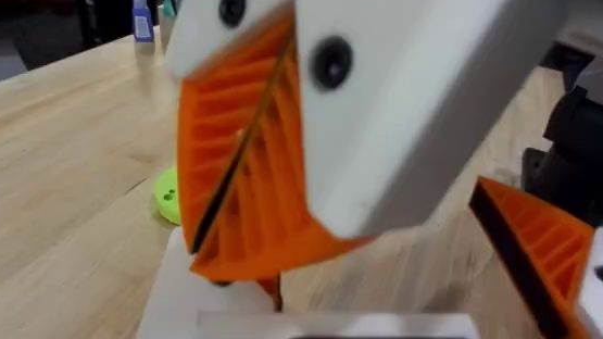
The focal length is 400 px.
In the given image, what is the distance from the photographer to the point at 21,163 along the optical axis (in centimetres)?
42.3

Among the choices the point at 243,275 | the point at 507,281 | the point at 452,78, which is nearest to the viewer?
the point at 452,78

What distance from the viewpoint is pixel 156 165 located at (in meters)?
0.449

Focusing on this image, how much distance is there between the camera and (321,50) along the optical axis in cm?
9.2

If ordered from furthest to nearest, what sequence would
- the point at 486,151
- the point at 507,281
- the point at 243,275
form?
the point at 486,151, the point at 507,281, the point at 243,275

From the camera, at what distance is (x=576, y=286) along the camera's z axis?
0.367 ft

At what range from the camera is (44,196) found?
388 mm

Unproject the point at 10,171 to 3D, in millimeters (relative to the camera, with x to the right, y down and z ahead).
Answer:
(-311, 2, 411)

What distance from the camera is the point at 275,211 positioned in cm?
11.3

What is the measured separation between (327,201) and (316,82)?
28mm

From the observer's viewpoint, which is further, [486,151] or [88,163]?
[486,151]

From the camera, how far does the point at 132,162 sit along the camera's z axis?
0.447 m

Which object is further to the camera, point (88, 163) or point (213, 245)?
point (88, 163)

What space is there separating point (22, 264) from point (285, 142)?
32.5 cm

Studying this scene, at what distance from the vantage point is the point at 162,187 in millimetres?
391

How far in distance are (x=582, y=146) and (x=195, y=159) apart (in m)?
0.392

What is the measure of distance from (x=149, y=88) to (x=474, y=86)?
1.916ft

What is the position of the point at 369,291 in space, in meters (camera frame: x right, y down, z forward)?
(0.060, 0.107, 0.348)

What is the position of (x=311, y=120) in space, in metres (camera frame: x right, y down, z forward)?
(0.002, -0.012, 0.094)

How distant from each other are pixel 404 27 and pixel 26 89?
62.9 cm

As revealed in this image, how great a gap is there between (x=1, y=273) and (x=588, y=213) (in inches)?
22.32

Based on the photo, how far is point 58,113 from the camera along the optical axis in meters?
0.509

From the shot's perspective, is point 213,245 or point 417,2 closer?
point 417,2
